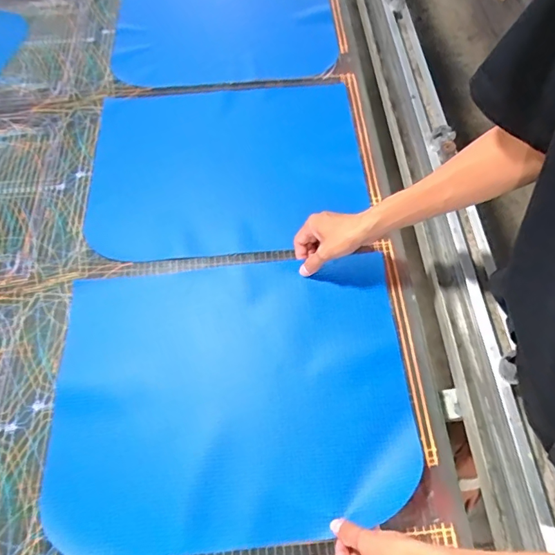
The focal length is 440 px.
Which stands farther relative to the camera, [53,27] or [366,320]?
[53,27]

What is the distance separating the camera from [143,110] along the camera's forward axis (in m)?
0.88

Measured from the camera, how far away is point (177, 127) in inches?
34.30

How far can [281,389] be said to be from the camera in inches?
24.16

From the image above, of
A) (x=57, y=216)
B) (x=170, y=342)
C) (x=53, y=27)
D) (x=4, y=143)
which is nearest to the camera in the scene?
(x=170, y=342)

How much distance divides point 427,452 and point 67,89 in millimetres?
948

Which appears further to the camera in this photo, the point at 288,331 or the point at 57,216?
the point at 57,216

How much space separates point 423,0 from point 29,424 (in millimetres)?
2540

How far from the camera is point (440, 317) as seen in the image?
67.3cm

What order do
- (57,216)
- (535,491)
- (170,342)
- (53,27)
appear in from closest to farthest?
(535,491) → (170,342) → (57,216) → (53,27)

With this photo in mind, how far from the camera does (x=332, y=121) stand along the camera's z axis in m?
0.85

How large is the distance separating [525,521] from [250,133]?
2.450 feet

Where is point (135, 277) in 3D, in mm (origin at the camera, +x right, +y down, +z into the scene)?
(-221, -1, 702)

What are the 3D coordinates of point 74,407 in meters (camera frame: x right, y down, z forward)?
(-0.275, 0.175, 0.621)

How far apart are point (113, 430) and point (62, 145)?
0.55 metres

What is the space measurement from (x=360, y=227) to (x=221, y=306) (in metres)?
0.24

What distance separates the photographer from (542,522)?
1.679ft

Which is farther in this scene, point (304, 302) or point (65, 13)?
point (65, 13)

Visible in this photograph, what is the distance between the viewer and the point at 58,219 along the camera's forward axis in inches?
30.17

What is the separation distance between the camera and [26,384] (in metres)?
0.64

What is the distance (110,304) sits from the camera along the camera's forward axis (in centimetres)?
68.0

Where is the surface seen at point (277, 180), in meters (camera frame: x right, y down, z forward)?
(0.001, -0.184, 0.836)

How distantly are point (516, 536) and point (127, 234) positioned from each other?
70.0 centimetres
